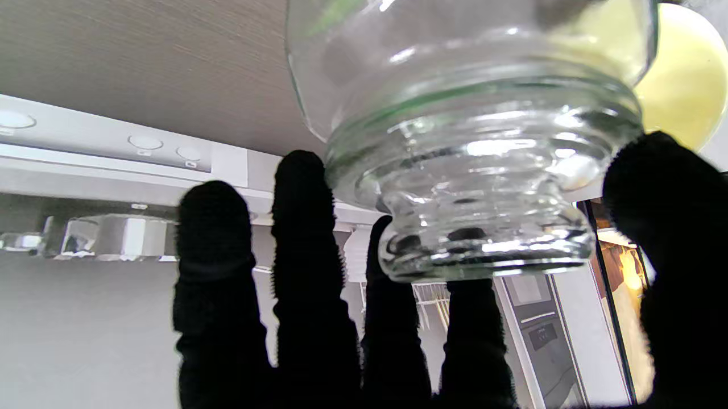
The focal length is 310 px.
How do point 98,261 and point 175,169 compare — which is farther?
point 175,169

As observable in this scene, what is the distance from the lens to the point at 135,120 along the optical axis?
31.6cm

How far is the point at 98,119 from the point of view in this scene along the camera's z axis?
309mm

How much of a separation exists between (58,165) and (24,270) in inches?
3.81

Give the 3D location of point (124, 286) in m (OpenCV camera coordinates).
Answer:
(-0.234, 0.080, 0.292)

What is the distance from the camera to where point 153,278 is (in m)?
0.307

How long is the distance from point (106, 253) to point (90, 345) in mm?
80

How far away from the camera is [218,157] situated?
37.1 centimetres

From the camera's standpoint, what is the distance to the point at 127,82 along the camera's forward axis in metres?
0.263

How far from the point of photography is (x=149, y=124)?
324 millimetres

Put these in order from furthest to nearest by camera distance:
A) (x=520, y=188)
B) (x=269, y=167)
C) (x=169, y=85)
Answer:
(x=269, y=167) > (x=169, y=85) > (x=520, y=188)

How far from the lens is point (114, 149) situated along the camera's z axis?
1.053 ft

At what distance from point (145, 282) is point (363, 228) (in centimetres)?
27.4

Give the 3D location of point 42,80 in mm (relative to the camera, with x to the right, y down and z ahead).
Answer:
(-276, -101, 255)

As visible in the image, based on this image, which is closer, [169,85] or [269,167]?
[169,85]

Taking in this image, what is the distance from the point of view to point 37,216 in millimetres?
268

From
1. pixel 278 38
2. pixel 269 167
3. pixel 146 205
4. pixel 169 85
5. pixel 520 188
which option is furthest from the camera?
pixel 269 167

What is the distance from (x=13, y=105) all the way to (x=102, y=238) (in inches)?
5.63

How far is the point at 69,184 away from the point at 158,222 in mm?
80

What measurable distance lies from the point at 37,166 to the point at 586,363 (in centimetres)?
114.8

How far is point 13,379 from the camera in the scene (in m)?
0.232

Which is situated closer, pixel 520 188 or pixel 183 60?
pixel 520 188

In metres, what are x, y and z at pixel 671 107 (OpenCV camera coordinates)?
(0.223, -0.070, 0.226)
